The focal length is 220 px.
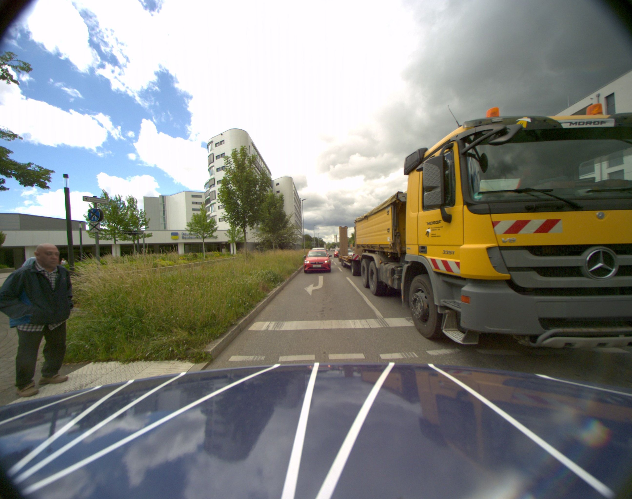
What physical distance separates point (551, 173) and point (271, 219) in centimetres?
1832

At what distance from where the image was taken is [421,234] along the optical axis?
340cm

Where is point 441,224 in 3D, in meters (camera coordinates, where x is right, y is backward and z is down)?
(1.60, -2.87, -0.36)

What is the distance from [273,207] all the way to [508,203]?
18.8 meters

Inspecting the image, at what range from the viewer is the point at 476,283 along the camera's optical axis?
2.49 meters

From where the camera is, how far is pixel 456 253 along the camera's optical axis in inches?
105

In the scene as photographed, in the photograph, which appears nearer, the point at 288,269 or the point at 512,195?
the point at 512,195

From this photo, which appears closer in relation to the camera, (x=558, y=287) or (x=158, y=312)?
(x=558, y=287)

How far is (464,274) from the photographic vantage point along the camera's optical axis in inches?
99.9

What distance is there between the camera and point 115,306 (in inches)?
175

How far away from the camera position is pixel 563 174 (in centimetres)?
346

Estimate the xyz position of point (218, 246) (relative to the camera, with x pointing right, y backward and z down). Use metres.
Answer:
(-23.74, -53.31, -1.25)

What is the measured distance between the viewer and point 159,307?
12.9 ft

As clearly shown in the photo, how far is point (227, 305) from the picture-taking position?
490 cm

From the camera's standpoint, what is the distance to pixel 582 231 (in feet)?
7.94

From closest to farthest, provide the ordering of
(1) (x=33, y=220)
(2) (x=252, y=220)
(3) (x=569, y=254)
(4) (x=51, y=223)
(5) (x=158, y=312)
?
(3) (x=569, y=254), (5) (x=158, y=312), (2) (x=252, y=220), (1) (x=33, y=220), (4) (x=51, y=223)

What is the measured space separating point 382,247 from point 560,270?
126 inches

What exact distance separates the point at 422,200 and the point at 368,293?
5.35m

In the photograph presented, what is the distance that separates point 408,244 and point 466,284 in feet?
4.78

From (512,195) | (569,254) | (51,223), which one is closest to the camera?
(569,254)

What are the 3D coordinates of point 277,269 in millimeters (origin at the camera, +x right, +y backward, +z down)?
(-1929, -10728, 827)

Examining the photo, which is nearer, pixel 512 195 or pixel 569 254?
pixel 569 254

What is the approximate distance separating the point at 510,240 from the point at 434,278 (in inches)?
37.6
